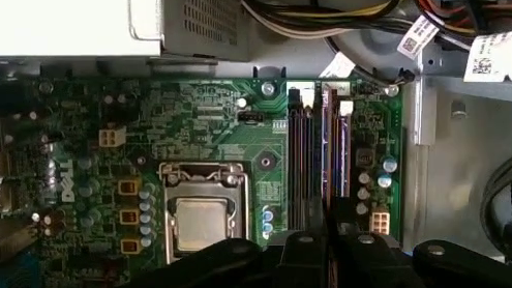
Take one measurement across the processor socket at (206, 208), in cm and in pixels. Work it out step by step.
Physical size ≈ 5.0 cm
Opposite edges: (164, 212), (247, 205)
Size in pixels = √((247 − 164)² + (212 − 205)²) = 83 px
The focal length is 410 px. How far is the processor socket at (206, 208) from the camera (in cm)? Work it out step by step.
Depth = focal length × physical size / size in pixels = 410 × 5.0 / 83 = 24.7 cm
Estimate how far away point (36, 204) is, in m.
0.250
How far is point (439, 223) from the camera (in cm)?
26.5
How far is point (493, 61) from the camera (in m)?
0.135
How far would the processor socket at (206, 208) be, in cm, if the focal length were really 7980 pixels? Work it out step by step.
Depth = focal length × physical size / size in pixels = 7980 × 5.0 / 83 = 480.7 cm
